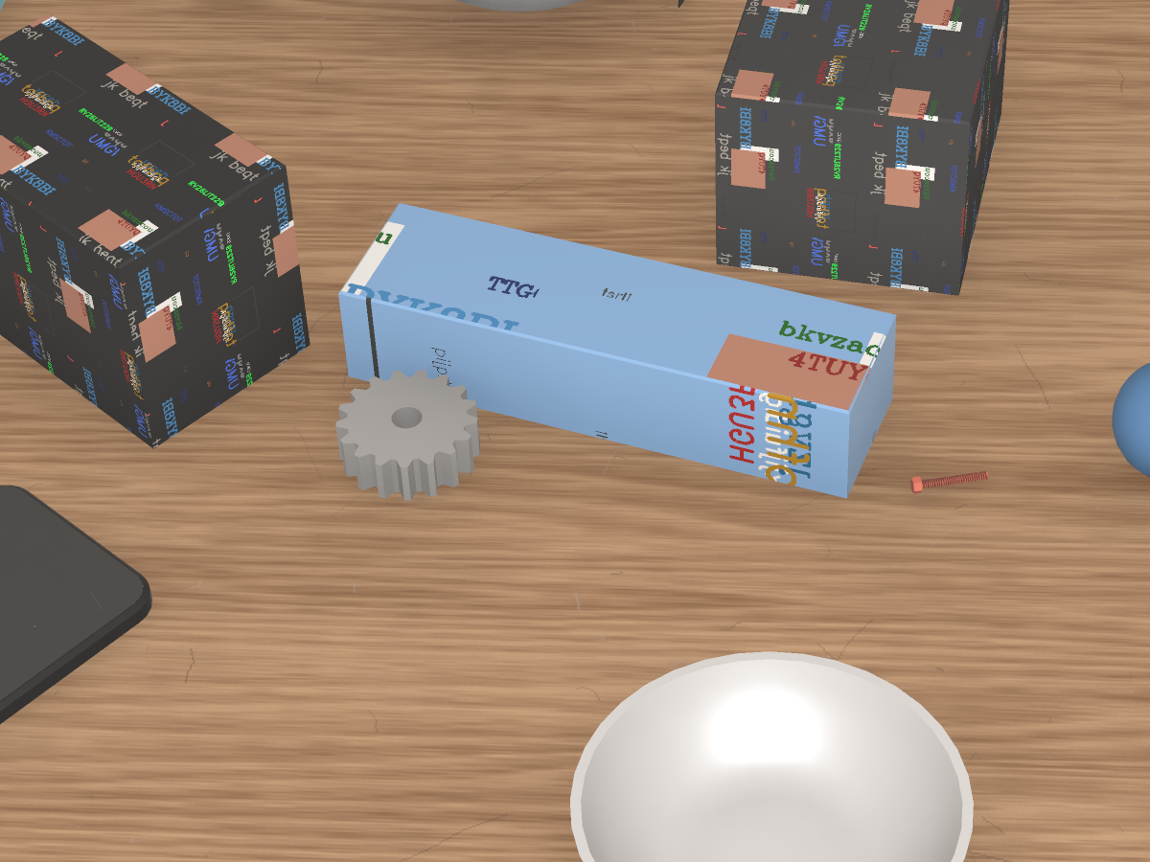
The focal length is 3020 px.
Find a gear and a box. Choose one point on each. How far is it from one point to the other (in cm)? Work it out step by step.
Gear: pixel (408, 435), depth ~ 96.5 cm
Box: pixel (858, 138), depth ~ 98.8 cm
Offset across the image ~ 17.5 cm
Depth offset = 98.8 - 96.5 = 2.3 cm
Total distance = sqrt(offset across the image**2 + depth offset**2) = sqrt(17.5**2 + 2.3**2) = 17.7 cm
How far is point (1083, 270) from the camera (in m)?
1.032
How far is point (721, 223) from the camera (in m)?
1.028
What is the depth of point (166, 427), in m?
0.985
